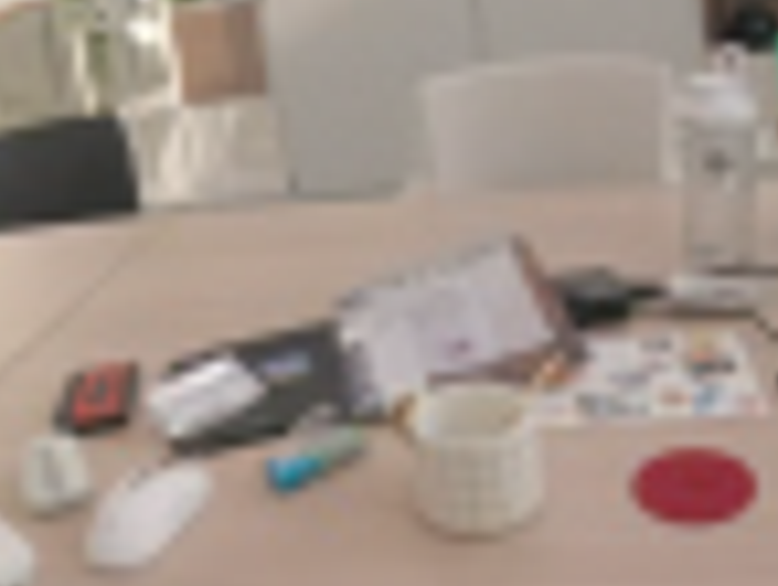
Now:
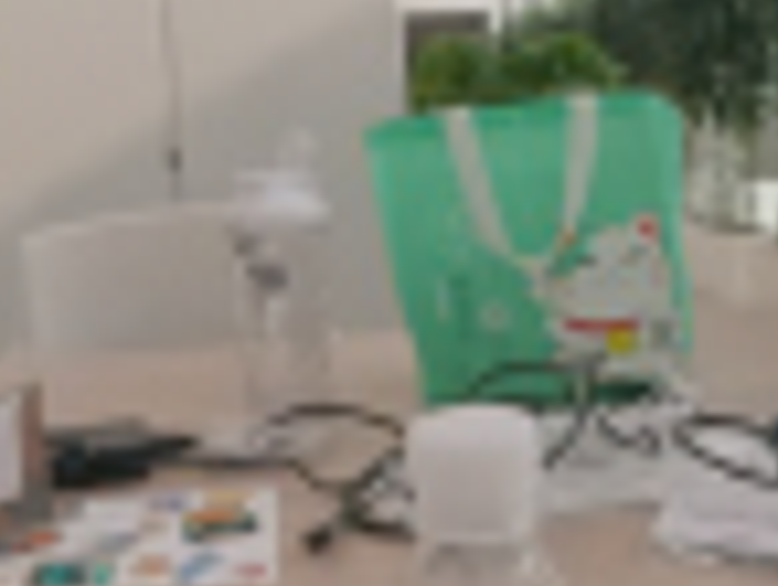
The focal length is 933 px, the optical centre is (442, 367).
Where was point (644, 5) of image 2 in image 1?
out of view
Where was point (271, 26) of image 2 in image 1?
out of view
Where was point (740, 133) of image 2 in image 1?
out of view
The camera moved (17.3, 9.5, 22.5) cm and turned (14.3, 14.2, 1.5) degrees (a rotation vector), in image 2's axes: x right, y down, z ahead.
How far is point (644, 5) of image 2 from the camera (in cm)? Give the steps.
Match in image 1: out of view, so can't triangulate
Depth ≈ 431.9 cm
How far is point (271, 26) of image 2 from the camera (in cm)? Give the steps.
Match in image 1: out of view, so can't triangulate
Depth ≈ 281.6 cm
